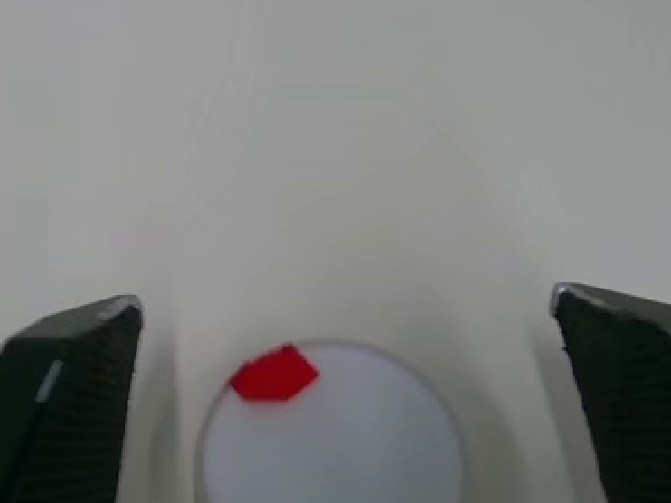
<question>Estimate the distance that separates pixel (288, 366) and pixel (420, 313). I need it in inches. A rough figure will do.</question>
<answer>1 in</answer>
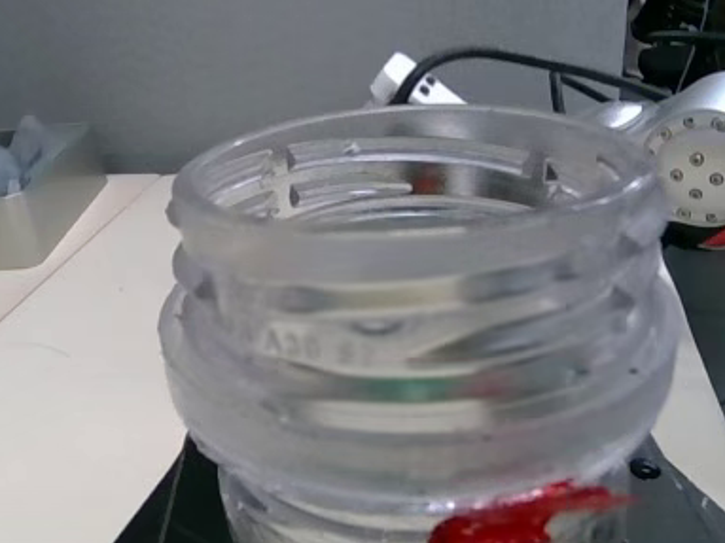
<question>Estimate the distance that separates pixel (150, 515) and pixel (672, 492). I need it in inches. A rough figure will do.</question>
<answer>2 in</answer>
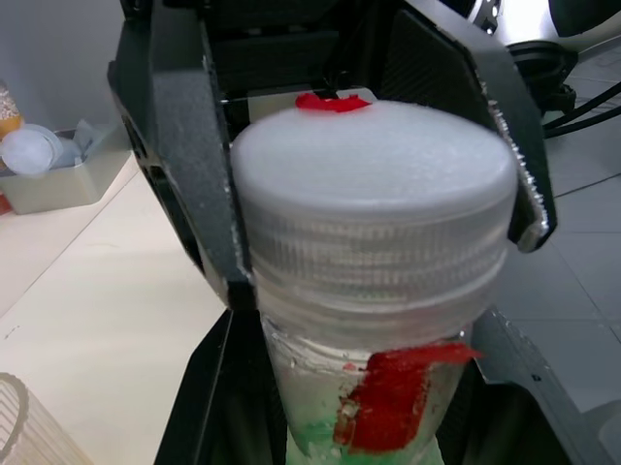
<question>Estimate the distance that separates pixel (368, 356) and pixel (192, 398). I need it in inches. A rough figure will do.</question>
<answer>1 in</answer>
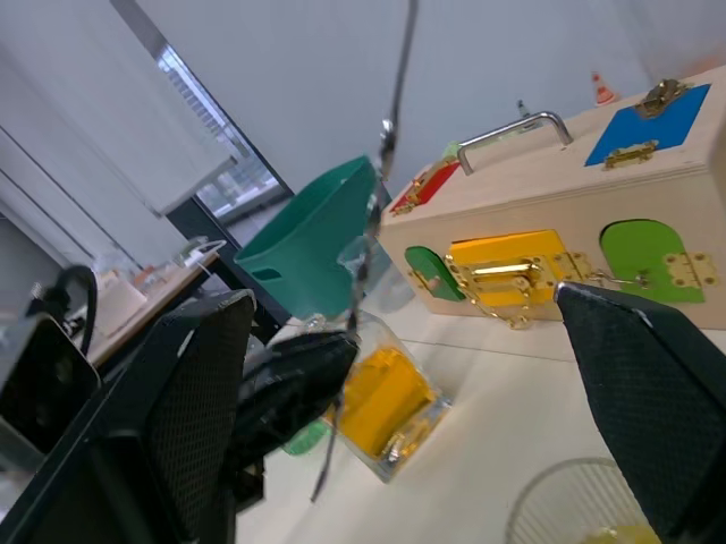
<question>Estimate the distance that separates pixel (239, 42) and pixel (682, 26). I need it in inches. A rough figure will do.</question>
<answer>31 in</answer>
